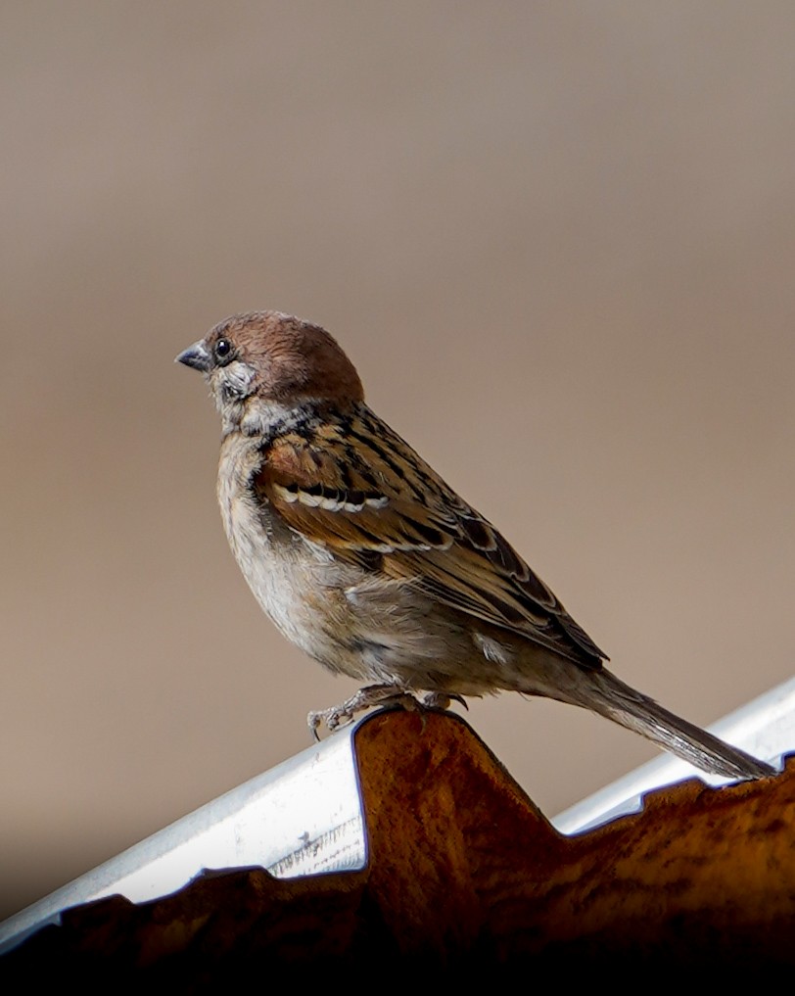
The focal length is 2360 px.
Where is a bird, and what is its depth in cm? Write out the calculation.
Position in the image: (390, 549)
Endpoints: (180, 355), (738, 779)
Apparent size = sqrt((738 - 180)^2 + (779 - 355)^2) = 701 px
Physical size ≈ 13.0 cm
Distance from the camera = focal length * physical size / apparent size = 2360 * 13.0 / 701 = 43.8 cm
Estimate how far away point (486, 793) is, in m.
0.306
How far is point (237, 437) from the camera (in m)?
0.470
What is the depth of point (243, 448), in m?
0.463
